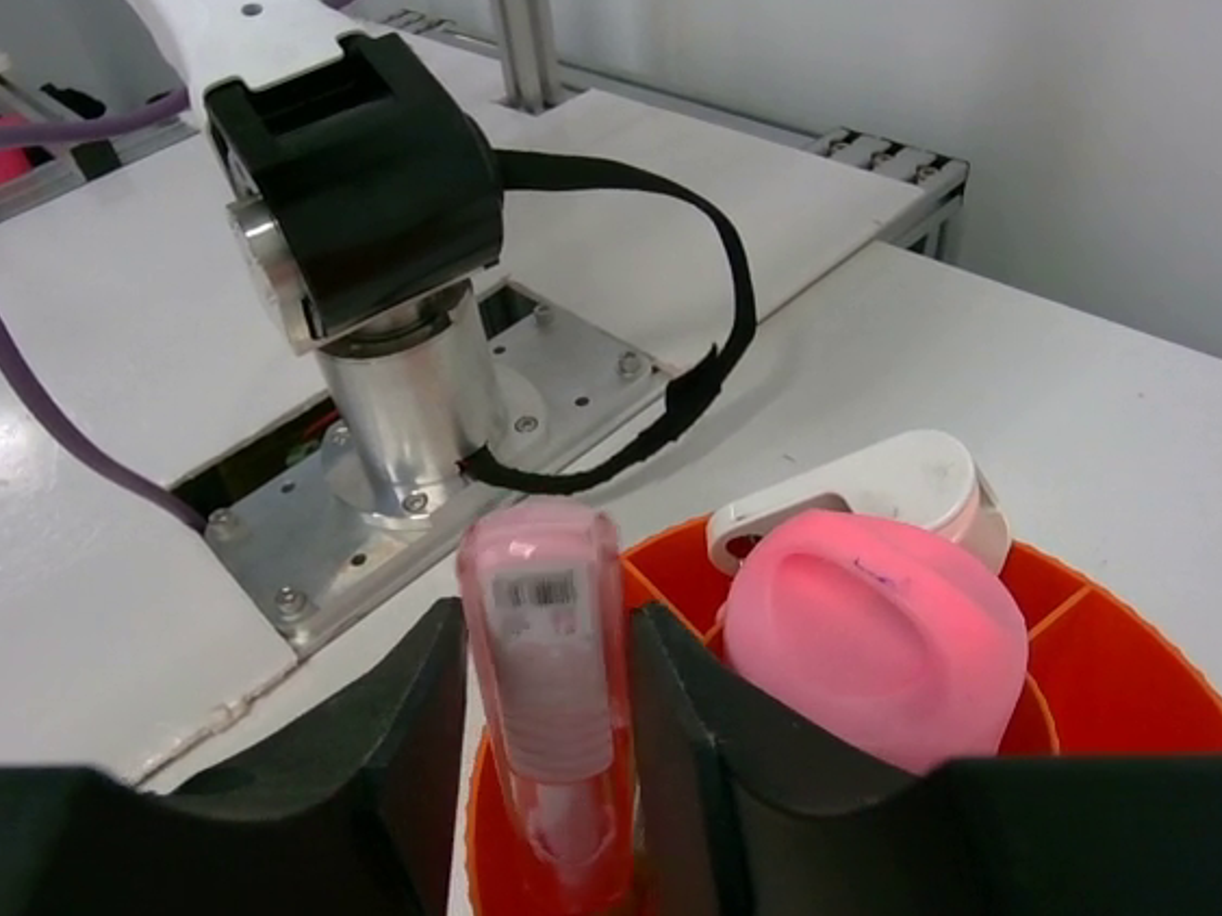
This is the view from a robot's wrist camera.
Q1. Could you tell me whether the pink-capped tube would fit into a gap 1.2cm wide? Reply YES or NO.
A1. NO

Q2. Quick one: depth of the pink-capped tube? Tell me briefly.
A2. Around 12.8cm.

